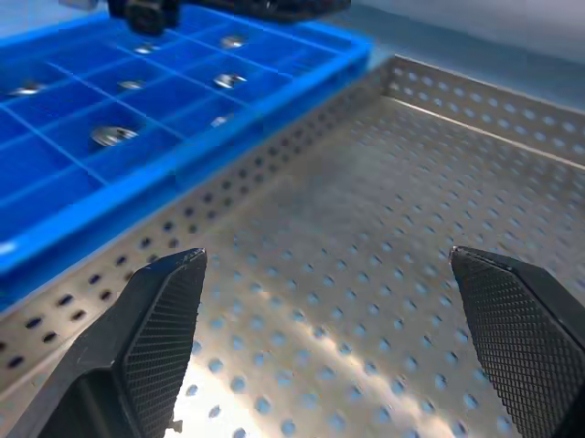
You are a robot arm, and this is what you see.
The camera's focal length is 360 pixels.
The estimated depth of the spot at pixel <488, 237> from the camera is 0.27 m.
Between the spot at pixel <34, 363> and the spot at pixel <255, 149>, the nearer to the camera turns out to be the spot at pixel <34, 363>.
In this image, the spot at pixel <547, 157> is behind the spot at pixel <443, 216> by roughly 0.05 m.
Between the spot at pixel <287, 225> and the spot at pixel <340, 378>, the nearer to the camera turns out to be the spot at pixel <340, 378>.
